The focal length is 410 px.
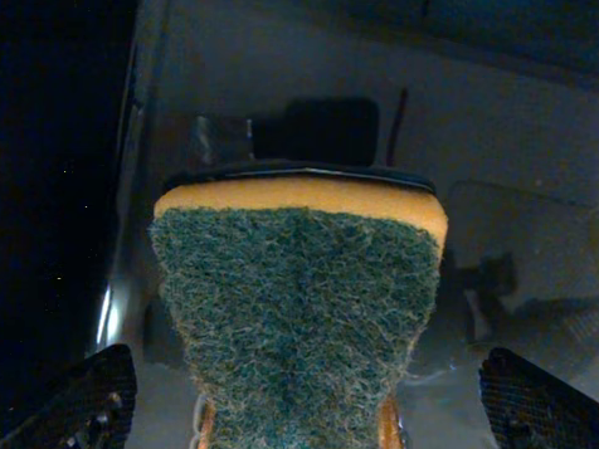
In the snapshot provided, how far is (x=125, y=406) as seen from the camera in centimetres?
9.4

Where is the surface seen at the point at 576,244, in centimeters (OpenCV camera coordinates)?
(6.9, 0.5, 10.0)

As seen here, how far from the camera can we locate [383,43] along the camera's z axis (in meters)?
0.091

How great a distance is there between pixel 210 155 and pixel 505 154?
0.228ft

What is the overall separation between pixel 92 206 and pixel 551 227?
108mm

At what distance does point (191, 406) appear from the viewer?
0.109 m

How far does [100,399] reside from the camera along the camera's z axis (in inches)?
3.23

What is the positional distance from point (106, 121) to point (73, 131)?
0.011 metres

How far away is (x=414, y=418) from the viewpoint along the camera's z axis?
0.109 meters

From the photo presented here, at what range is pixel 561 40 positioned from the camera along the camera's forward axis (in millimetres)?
91

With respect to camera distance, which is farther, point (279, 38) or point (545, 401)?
point (279, 38)

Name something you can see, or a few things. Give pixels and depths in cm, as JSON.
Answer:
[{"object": "green-topped sponge", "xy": [300, 299], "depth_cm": 7.9}]

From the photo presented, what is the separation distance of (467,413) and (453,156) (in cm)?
6.9

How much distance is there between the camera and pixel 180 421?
0.110m

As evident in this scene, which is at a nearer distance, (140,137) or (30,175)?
(30,175)

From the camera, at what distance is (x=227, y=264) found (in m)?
0.078

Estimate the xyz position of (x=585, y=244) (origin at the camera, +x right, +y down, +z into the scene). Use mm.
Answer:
(71, 5, 100)

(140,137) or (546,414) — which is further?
(140,137)
